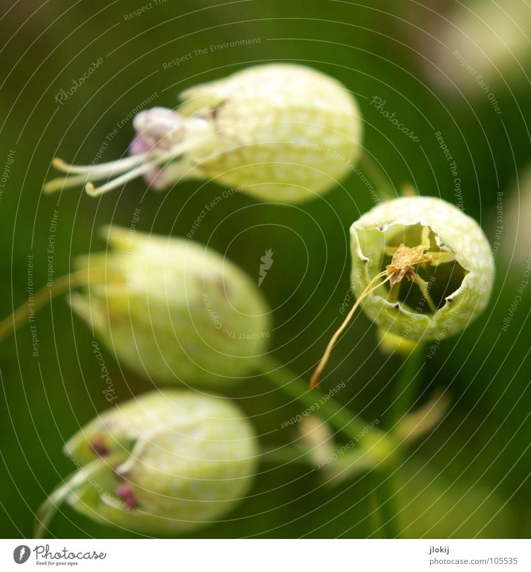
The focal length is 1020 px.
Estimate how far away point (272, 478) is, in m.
0.106
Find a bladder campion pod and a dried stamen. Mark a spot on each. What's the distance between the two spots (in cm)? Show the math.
Bladder campion pod: pixel (241, 137), depth ≈ 8.8 cm
Dried stamen: pixel (394, 279), depth ≈ 7.9 cm
Gap in the image plane ≈ 1.7 cm
Depth gap = 8.8 − 7.9 = 0.9 cm
Total distance = √(gap in the image plane² + depth gap²) = √(1.7² + 0.9²) = 1.9 cm
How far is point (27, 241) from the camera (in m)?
0.114
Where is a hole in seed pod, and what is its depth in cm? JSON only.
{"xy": [426, 271], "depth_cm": 8.0}
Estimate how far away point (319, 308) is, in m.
0.106
